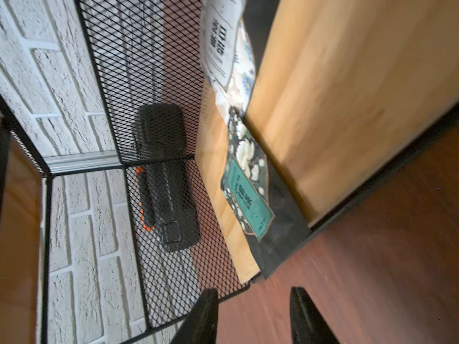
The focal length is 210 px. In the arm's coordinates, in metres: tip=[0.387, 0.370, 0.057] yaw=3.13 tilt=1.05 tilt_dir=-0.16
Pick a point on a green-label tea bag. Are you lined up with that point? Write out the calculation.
Green-label tea bag: at (247, 195)
Going straight down, the gripper lands at: (327, 267)
Offset right in the picture ≈ -0.056 m
Offset up in the picture ≈ 0.024 m
Picture right, in the arm's axes = (cos(yaw), sin(yaw)) = (cos(3.13), sin(3.13)) = (-1.000, 0.012)
Picture up, in the arm's axes = (-sin(yaw), cos(yaw)) = (-0.012, -1.000)
Move = offset right · picture right + offset up · picture up = -0.056 · (-1.000, 0.012) + 0.024 · (-0.012, -1.000) = (0.056, -0.025) m
New position = tip + move = (0.387, 0.370) + (0.056, -0.025) = (0.443, 0.345) m
Length of the move = √(0.056² + (-0.025)²) = 0.061 m
Lined up (within 0.02 m)? 0.061 ≥ 0.02, so no
